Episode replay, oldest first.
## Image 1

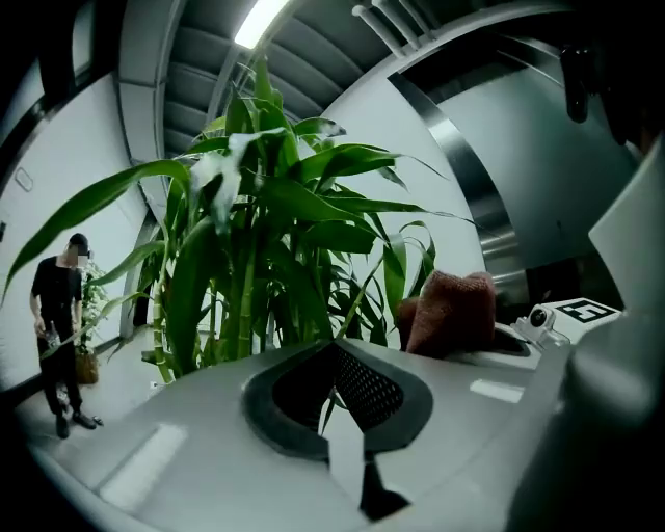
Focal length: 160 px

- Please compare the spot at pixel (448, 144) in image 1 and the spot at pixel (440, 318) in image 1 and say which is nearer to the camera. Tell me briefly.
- Looks like the spot at pixel (440, 318) in image 1.
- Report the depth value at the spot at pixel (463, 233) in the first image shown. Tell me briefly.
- Close to 12.2 inches.
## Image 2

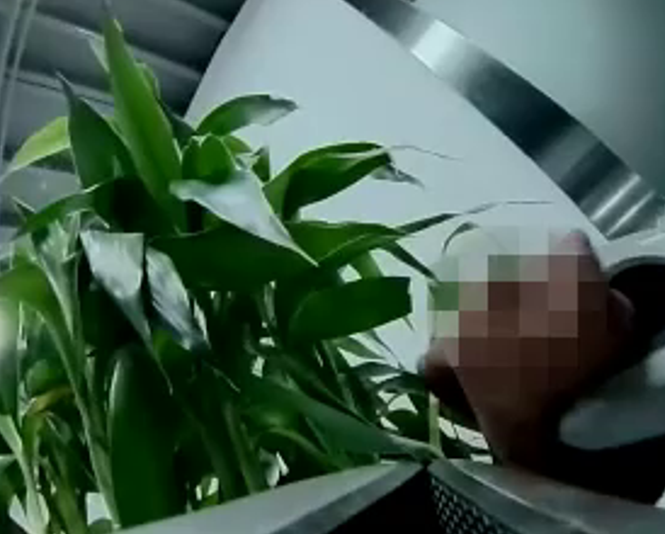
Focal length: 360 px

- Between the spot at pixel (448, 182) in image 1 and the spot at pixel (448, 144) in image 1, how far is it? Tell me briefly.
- approx 4.9 inches
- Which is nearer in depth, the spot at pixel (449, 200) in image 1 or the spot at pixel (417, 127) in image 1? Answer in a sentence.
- The spot at pixel (449, 200) in image 1 is closer to the camera.
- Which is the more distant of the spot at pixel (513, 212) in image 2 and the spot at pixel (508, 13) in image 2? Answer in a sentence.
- The spot at pixel (508, 13) in image 2 is further.
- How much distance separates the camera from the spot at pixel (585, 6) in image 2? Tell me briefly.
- Close to 18.7 inches.
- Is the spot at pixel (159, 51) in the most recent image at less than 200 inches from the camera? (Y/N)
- Y
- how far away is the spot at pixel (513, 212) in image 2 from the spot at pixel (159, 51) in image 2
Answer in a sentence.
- That's roughly 75.9 inches.
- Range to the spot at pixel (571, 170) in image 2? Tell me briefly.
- About 15.4 inches.
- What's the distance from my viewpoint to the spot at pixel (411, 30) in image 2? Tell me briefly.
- About 25.4 inches from the camera.
